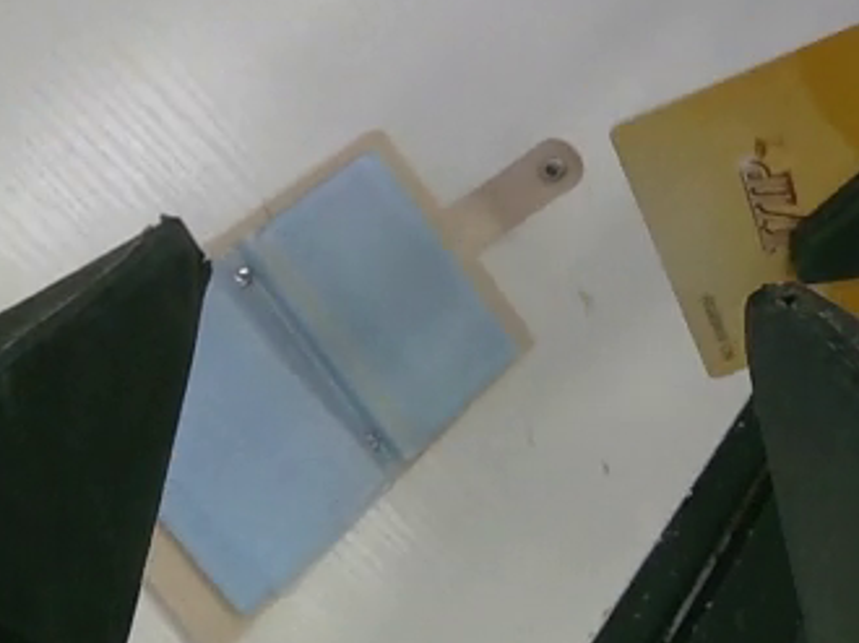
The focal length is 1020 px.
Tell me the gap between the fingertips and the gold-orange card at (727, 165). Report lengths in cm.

7.9 cm

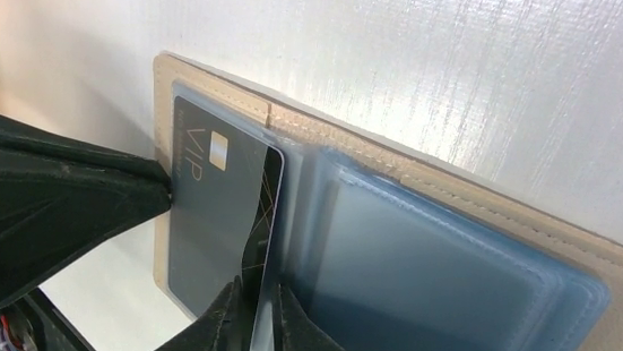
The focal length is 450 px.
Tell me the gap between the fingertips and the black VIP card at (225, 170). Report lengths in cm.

4.2 cm

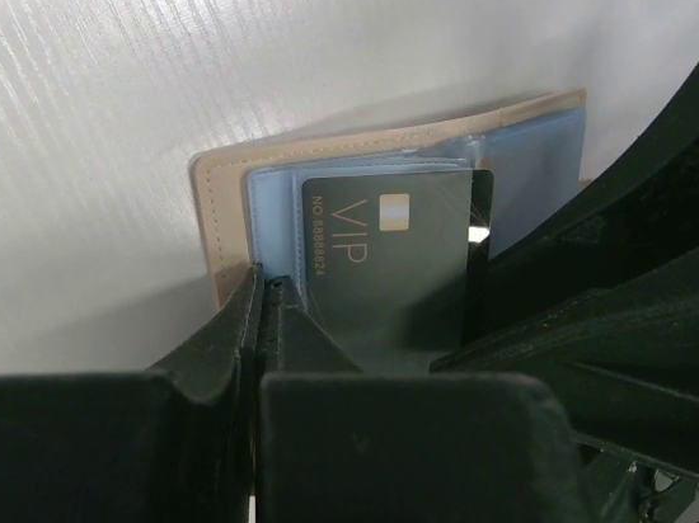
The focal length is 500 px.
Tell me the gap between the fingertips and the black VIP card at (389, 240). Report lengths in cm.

3.7 cm

